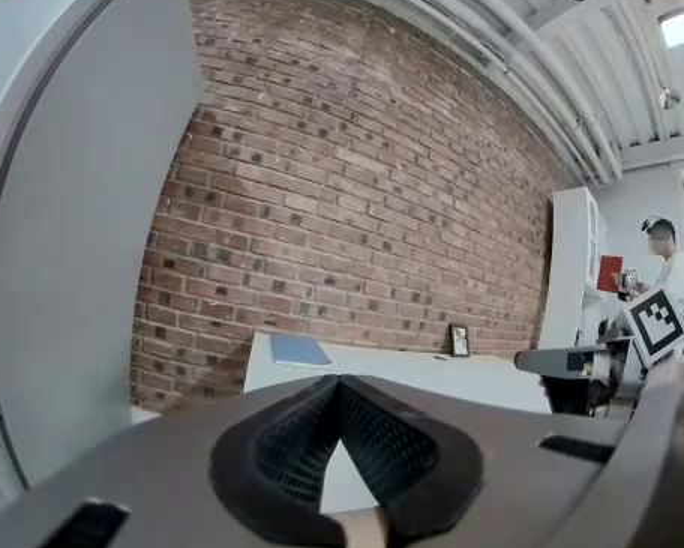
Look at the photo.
1. Identify the one closer to the camera: pixel (261, 355) or pixel (375, 269).
pixel (261, 355)
2. what is distance of pixel (438, 153) to the camera
(in centimeters) Number only.
94.7
3. Pixel (519, 331) is how far from the camera in centimeters? Number only.
123.3
4. Estimate the camera's range to pixel (432, 90). (in centimeters) Number only.
93.4
5. 200 centimeters — is pixel (372, 287) closer than that to the camera? Write 1 for yes and 0 for no.
1
6. In this image, is pixel (153, 204) over 40 centimeters away from the camera? Write 1 for yes and 0 for no.
1
7. Measure how far pixel (438, 153) and pixel (372, 287) are from each other. (in centimeters) Number only.
70.8
